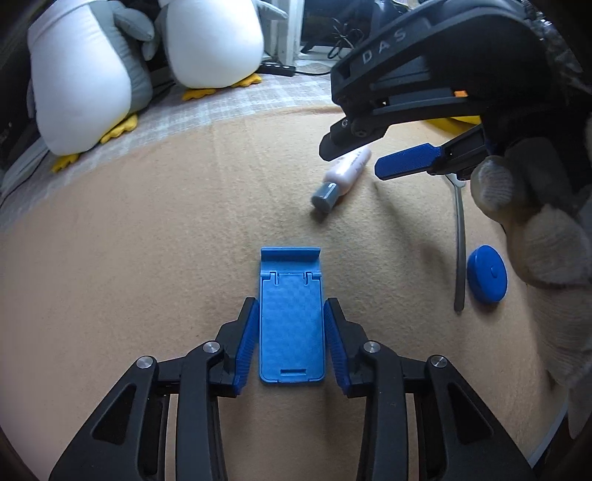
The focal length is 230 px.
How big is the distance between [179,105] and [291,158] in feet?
0.588

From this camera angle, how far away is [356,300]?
0.131 meters

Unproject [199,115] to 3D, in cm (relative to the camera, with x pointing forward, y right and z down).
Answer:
(20.6, -10.2, -14.3)

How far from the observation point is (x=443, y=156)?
11.4 centimetres

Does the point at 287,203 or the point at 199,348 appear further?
the point at 287,203

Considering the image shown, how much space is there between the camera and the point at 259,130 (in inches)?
7.59

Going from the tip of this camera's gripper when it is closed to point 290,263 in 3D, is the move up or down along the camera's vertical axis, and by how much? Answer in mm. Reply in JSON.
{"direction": "up", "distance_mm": 24}

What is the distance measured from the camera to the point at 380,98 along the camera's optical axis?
2.94 inches

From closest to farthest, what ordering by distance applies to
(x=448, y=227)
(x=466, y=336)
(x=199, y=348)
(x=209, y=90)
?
1. (x=199, y=348)
2. (x=466, y=336)
3. (x=448, y=227)
4. (x=209, y=90)

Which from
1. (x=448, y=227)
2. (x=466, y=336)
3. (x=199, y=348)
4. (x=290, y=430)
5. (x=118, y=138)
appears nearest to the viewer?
(x=199, y=348)

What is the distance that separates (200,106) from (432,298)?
0.299 meters

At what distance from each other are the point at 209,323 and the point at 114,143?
0.243m

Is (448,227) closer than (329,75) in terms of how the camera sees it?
Yes

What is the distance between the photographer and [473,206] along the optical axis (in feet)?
0.577

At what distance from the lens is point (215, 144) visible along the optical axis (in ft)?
0.599

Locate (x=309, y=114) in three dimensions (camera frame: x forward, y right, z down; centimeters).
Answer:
(21.0, 1.9, -13.7)

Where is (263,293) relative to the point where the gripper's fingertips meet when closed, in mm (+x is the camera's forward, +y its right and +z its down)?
(-5, -16, -8)

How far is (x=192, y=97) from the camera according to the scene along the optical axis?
22.6 centimetres

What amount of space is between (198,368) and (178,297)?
71mm

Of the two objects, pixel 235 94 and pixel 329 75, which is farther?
pixel 329 75

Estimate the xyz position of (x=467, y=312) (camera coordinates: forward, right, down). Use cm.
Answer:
(13.0, 13.4, 5.0)

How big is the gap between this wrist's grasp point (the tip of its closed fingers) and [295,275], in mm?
18

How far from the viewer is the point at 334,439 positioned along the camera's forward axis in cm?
9.4

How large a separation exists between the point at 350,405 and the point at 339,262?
3.51 inches

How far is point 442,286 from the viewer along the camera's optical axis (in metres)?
0.138

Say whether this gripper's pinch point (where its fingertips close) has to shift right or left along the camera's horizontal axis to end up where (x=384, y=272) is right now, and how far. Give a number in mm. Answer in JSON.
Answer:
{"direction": "right", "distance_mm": 61}

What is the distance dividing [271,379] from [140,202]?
0.160 meters
